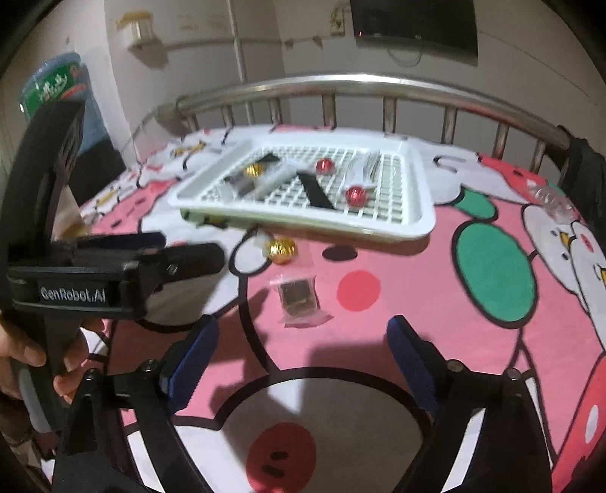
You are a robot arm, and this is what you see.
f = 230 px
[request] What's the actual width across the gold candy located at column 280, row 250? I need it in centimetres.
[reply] About 3 cm.
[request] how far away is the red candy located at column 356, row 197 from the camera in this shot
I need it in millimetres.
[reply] That's 234 mm.
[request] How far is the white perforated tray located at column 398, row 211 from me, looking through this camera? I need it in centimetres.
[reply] Close to 23 cm.
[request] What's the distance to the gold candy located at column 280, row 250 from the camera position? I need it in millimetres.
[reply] Somewhere near 207 mm.
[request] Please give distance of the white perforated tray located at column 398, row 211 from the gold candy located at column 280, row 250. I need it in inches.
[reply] I get 5 in.
